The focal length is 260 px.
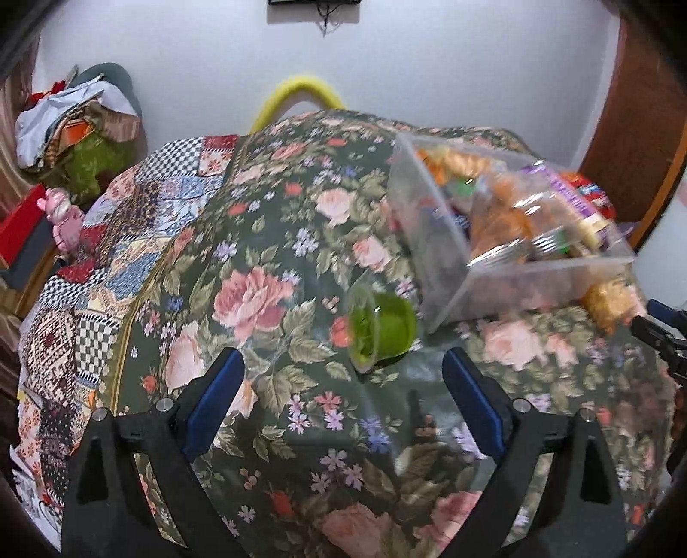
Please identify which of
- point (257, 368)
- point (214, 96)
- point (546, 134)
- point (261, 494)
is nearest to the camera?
point (261, 494)

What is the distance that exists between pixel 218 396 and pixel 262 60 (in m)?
1.348

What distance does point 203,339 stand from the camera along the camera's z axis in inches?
6.67

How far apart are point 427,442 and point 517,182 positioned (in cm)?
16.5

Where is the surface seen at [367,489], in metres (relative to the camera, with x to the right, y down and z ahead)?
(0.013, 0.123, 0.116)

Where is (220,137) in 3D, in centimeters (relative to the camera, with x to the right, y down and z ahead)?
(-36.0, -40.5, 62.8)

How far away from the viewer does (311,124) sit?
0.428 m

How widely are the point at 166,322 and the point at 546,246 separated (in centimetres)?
29.8

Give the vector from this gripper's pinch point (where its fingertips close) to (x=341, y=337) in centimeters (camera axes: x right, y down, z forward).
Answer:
(-0.2, 0.9, 5.8)

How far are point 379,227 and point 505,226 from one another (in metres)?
0.133

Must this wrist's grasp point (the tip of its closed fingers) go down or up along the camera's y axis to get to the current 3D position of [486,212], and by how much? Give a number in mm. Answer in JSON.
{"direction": "up", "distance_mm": 71}

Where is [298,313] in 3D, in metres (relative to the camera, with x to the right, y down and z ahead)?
(-0.034, 0.027, 0.193)

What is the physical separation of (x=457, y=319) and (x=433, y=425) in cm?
7.7

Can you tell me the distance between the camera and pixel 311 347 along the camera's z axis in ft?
0.594

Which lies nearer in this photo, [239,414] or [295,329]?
[239,414]

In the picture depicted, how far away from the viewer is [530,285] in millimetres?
145

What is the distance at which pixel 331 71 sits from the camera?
97.0 cm

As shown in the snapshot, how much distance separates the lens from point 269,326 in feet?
0.605

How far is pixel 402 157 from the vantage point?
20.9 cm

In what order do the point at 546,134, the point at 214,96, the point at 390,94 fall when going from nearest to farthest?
1. the point at 214,96
2. the point at 390,94
3. the point at 546,134

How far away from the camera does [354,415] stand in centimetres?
15.2

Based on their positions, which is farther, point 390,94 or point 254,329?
point 390,94

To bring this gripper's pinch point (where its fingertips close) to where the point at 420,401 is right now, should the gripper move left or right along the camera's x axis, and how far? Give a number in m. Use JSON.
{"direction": "right", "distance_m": 0.050}

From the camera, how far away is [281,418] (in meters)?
0.146

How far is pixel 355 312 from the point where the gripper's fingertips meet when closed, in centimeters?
4.5

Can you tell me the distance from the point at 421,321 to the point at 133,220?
777mm
